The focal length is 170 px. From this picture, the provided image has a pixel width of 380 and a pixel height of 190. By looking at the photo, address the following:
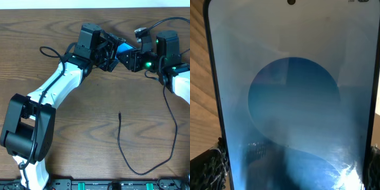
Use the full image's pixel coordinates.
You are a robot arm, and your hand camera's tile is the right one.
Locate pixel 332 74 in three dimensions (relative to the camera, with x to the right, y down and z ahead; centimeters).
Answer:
(2.1, -0.9, 7.5)

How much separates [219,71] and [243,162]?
0.049 metres

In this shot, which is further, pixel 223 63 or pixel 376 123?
pixel 376 123

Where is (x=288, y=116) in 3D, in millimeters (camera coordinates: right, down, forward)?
(2, 11, 83)

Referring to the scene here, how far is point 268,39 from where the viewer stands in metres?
0.073

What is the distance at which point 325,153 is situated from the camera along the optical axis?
8.7cm

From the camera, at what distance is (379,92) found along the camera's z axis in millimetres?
611

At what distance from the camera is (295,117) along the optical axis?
83 millimetres

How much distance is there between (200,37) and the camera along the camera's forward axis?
0.531 ft

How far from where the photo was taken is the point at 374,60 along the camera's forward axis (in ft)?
0.233

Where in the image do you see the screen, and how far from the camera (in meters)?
(294, 95), 0.080 meters

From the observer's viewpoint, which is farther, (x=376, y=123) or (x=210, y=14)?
(x=376, y=123)

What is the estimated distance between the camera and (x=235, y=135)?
0.089 m

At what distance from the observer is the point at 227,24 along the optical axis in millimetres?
74

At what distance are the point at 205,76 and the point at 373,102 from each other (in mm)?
169

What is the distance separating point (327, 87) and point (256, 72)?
0.108 feet

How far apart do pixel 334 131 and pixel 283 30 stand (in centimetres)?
5.2

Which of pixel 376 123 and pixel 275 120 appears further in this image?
pixel 376 123
